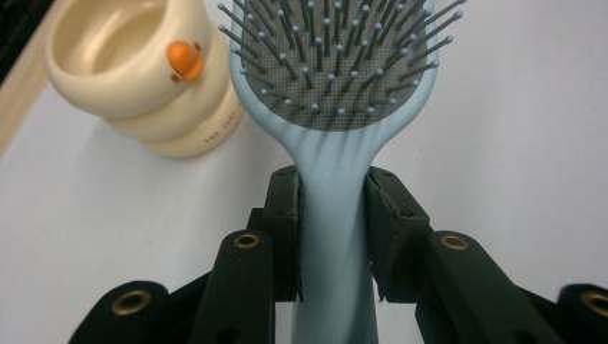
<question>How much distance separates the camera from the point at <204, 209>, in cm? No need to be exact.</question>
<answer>I'd say 24 centimeters.</answer>
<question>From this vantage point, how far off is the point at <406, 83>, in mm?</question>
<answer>The point at <406, 83> sits about 88 millimeters away.</answer>
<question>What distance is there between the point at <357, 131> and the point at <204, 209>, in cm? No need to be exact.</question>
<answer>About 18 centimeters, straight-line.</answer>
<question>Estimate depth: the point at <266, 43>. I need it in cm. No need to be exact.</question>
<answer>Roughly 9 centimeters.</answer>
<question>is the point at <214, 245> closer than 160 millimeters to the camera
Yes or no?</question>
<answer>No</answer>
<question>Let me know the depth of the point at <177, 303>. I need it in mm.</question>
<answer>I'd say 64 millimeters.</answer>
